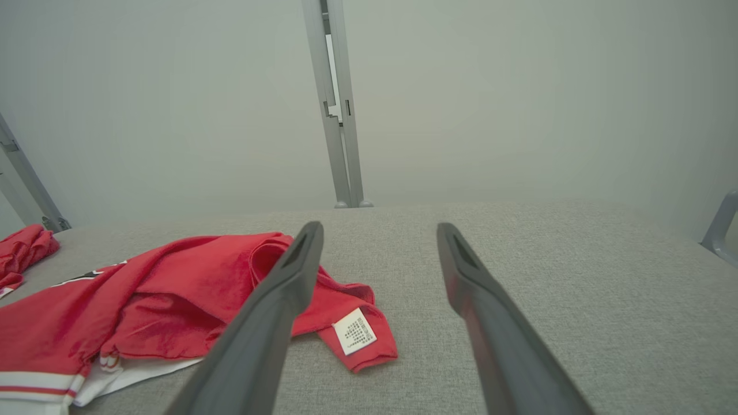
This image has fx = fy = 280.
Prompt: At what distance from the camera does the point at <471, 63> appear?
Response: Maybe 603 mm.

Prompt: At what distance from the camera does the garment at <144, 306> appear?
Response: Maybe 220 mm.

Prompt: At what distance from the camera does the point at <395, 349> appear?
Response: Maybe 210 mm.

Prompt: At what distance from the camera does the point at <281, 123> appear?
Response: Maybe 697 mm.

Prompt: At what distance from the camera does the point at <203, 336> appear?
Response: Maybe 234 mm.

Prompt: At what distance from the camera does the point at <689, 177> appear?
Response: Maybe 658 mm.

